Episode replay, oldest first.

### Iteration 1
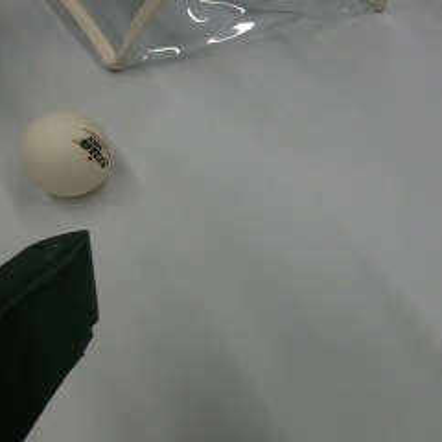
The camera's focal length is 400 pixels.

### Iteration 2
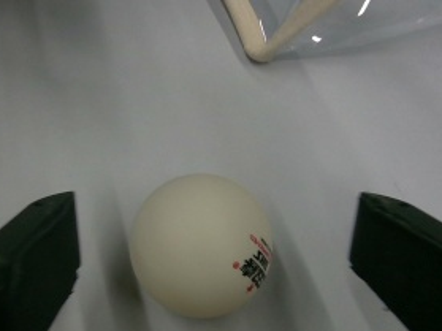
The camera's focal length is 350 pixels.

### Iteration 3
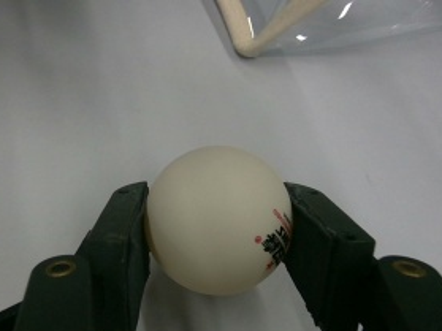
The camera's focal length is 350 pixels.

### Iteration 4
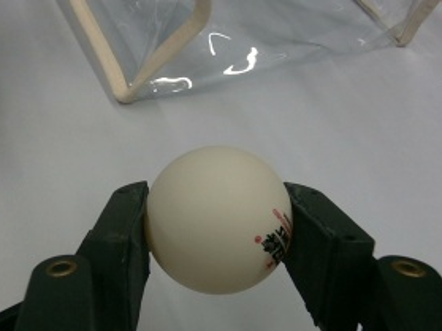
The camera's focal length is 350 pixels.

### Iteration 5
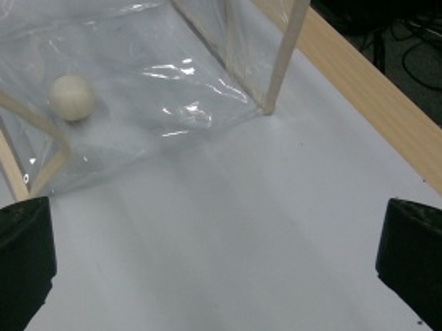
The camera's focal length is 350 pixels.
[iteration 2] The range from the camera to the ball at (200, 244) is 8 cm.
